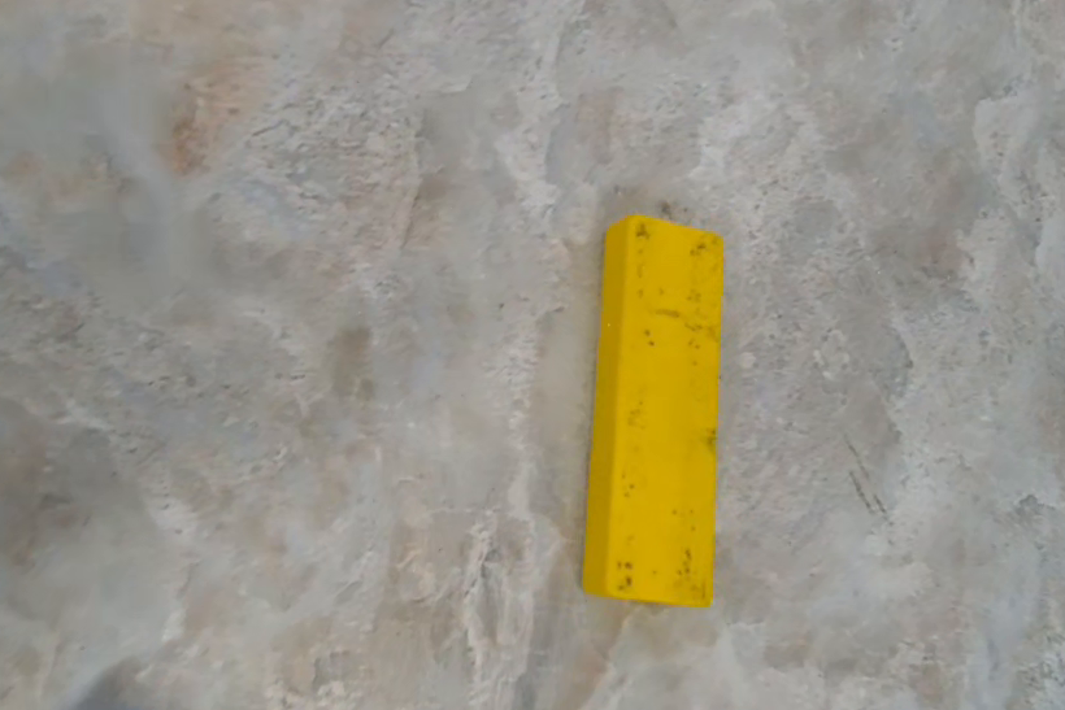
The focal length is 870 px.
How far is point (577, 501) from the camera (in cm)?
22.3
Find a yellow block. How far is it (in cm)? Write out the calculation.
Position in the image: (653, 444)
Opposite edges: (646, 600), (670, 222)
Span in pixels = √((670 − 646)² + (600 − 222)²) = 379 px
Real span ≈ 9.0 cm
Distance = focal length × real span ÷ span in pixels = 870 × 9.0 ÷ 379 = 20.7 cm
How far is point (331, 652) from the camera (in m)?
0.194
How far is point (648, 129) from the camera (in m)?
0.253
